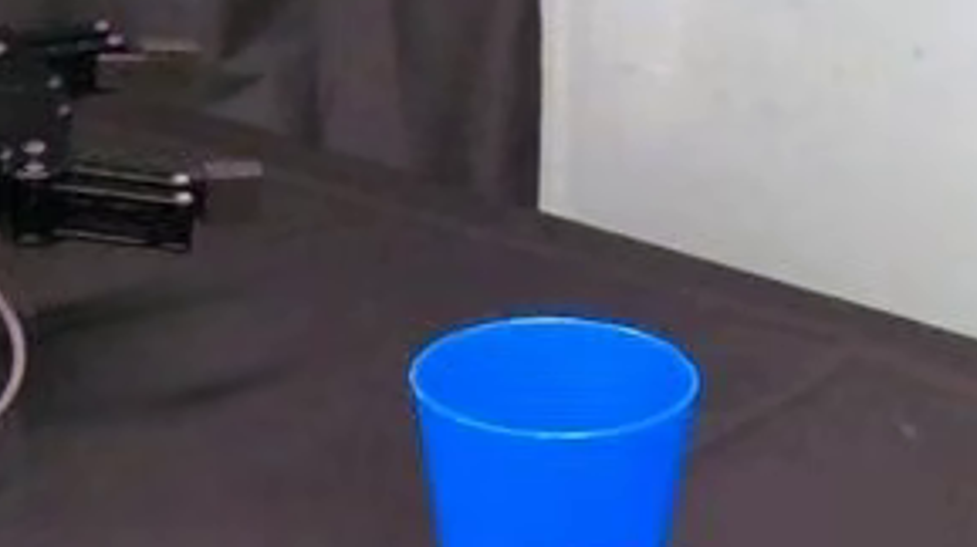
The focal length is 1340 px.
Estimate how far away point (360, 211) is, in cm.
67.1
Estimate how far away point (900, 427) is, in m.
0.457
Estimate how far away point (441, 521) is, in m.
0.304
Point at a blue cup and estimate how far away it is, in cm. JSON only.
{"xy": [515, 400], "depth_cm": 32.8}
